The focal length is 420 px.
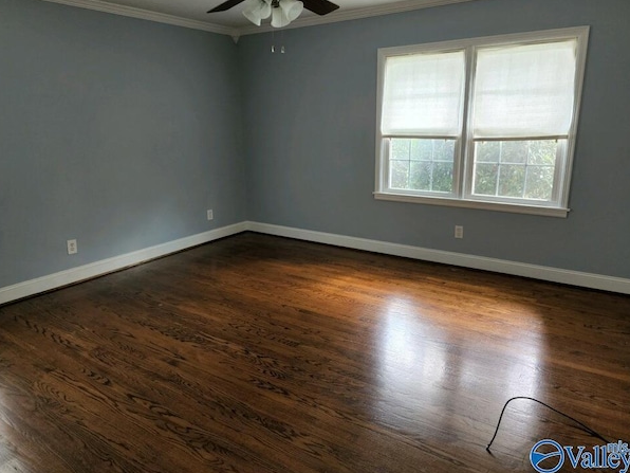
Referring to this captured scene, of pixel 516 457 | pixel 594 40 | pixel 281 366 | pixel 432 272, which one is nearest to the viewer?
pixel 516 457

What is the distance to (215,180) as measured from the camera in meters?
5.09

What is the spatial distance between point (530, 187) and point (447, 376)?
211 cm

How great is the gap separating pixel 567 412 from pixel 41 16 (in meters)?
4.50

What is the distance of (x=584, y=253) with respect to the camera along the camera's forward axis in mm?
3512

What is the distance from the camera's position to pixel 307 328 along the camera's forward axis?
2942mm

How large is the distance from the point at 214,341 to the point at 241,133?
10.6ft

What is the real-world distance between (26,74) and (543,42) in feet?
13.5

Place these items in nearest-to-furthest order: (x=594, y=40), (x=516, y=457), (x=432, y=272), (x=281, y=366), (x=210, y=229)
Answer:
(x=516, y=457) → (x=281, y=366) → (x=594, y=40) → (x=432, y=272) → (x=210, y=229)

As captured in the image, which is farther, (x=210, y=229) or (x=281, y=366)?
(x=210, y=229)

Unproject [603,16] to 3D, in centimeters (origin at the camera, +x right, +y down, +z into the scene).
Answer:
(215, -164, 309)

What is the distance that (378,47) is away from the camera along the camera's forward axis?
13.5ft

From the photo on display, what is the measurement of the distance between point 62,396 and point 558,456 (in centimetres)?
242

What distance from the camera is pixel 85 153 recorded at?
3774 millimetres

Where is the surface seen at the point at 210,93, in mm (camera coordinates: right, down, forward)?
(-1203, -1652, 4849)

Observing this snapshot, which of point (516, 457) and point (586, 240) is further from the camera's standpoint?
point (586, 240)

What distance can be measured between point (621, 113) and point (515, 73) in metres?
0.85

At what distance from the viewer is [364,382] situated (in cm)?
233

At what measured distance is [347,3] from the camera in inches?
151

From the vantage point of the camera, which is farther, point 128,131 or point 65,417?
point 128,131

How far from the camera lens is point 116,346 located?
2734 mm

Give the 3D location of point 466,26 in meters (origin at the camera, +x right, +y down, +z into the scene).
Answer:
(1.33, -1.83, 3.62)

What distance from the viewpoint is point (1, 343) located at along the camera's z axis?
2.79 meters
